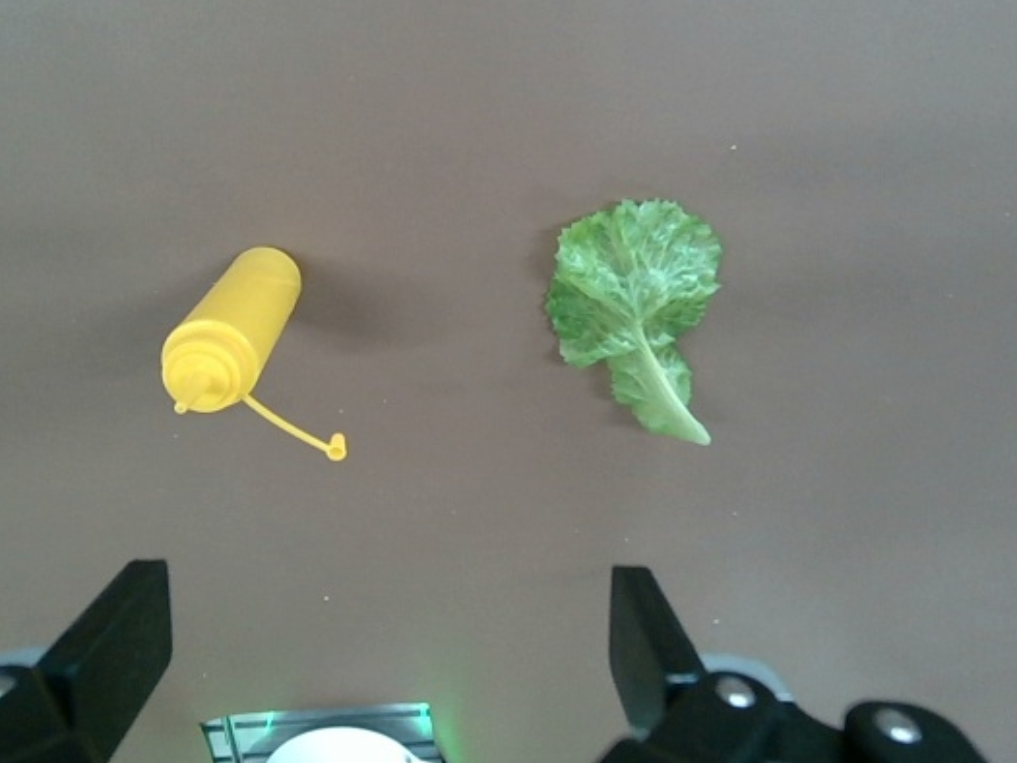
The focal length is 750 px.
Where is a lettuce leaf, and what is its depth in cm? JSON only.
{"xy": [632, 285], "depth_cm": 48.4}
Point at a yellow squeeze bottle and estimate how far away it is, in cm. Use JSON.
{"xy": [215, 353], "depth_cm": 35.6}
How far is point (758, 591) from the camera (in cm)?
60.3
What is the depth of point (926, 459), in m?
0.56
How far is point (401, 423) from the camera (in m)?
0.54
